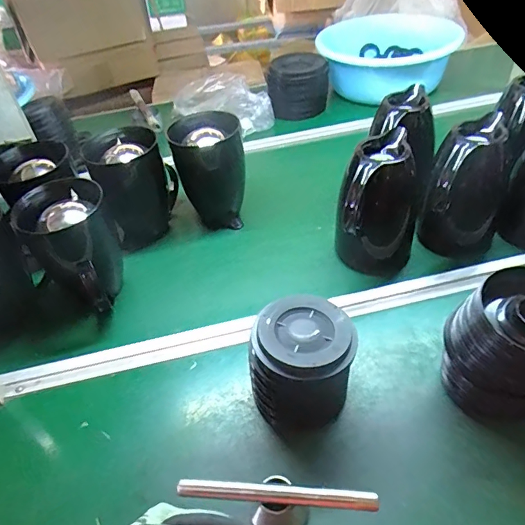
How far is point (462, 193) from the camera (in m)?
0.655
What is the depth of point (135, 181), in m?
0.756
